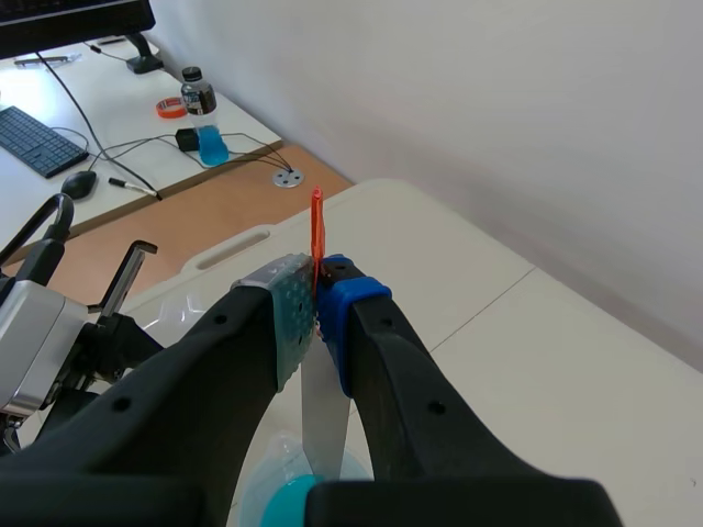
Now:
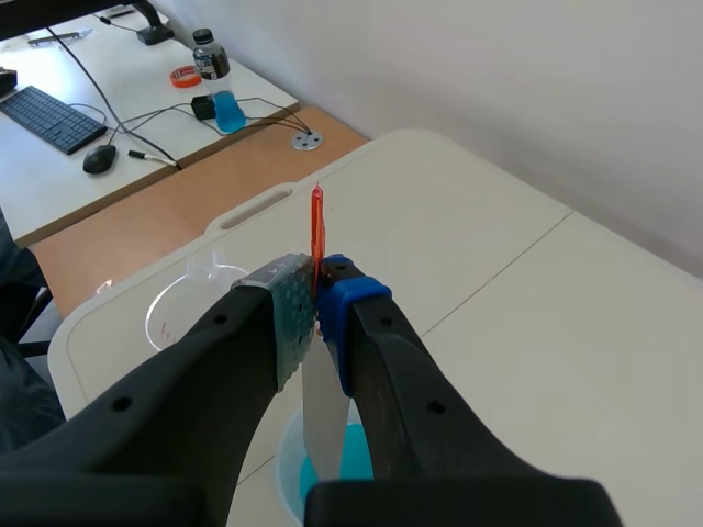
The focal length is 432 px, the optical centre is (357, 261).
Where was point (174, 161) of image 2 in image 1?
[154, 191]
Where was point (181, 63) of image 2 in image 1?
[168, 93]
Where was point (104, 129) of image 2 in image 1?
[86, 154]
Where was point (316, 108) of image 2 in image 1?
[300, 147]
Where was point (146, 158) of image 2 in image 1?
[126, 187]
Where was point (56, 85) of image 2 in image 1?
[39, 107]
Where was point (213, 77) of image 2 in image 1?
[199, 112]
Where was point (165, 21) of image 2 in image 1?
[155, 51]
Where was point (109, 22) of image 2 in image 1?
[99, 51]
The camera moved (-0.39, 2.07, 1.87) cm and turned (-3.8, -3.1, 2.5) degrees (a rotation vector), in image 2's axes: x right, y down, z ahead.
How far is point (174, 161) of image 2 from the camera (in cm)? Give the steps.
Same point in image 1: (154, 191)
Lens distortion: small
Corrected for the turn = (154, 191) rotated by (3.8, 3.1, -2.5) degrees = (176, 172)
Disparity in y = 172 - 161 = 11 px
Pixels from centre = 172 - 261 = -89 px
Depth = (focal length * move down - pixels from centre * move ahead) / disparity = (432 * 2.07 - (-89) * 1.87) / 11 = (894.24 - (-166.43)) / 11 = 1060.67 / 11 = 96.4 cm
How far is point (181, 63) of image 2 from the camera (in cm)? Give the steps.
Same point in image 1: (168, 93)
Lens distortion: small
Corrected for the turn = (168, 93) rotated by (3.8, 3.1, -2.5) degrees = (183, 71)
Disparity in y = 71 - 63 = 8 px, too small to triangulate
Depth ≈ 127.3 cm
